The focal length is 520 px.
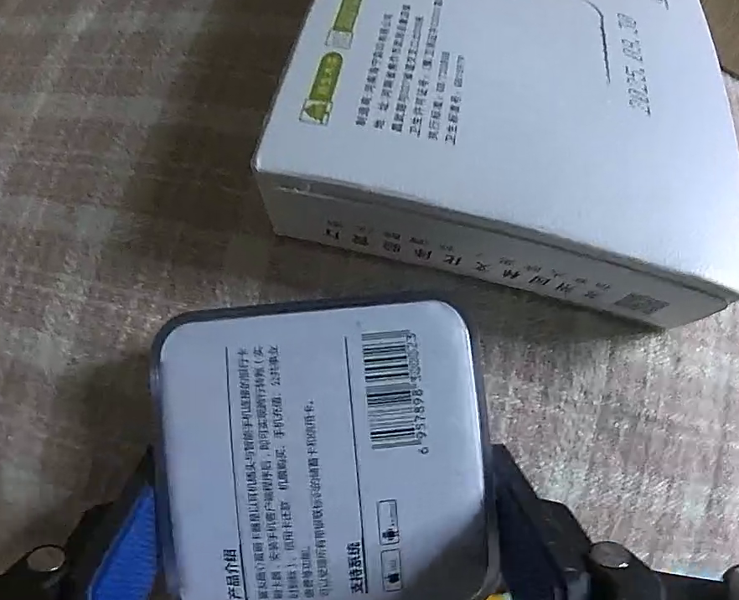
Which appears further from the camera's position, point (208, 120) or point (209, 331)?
point (208, 120)

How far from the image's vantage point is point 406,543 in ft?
0.312

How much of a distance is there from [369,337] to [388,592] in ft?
0.174

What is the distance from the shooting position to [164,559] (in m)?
0.093

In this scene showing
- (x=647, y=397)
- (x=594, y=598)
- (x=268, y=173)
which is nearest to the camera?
(x=594, y=598)

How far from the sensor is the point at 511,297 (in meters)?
0.150

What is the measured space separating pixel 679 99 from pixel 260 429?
14.7cm

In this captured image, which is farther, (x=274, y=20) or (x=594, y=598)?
(x=274, y=20)

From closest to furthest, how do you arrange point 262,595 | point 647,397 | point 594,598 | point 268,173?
point 594,598, point 262,595, point 268,173, point 647,397

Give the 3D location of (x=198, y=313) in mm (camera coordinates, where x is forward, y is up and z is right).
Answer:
(106, -3, -36)

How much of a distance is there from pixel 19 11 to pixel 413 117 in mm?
206

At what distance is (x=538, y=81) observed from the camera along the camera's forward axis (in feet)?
0.403

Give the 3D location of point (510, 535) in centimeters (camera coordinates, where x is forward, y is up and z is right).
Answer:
(9.3, -4.7, 2.9)

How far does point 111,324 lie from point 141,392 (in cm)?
2.3

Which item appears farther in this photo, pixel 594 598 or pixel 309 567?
pixel 309 567

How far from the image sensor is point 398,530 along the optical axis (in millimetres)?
96

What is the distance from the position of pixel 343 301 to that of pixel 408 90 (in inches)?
2.16

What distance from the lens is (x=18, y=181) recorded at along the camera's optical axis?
153 mm

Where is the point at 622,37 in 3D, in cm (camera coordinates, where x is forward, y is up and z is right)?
(13.1, 8.1, 8.0)

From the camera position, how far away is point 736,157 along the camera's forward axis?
123 mm

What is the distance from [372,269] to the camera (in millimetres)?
149

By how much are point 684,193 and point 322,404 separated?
10.8 cm

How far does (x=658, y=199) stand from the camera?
4.60 inches
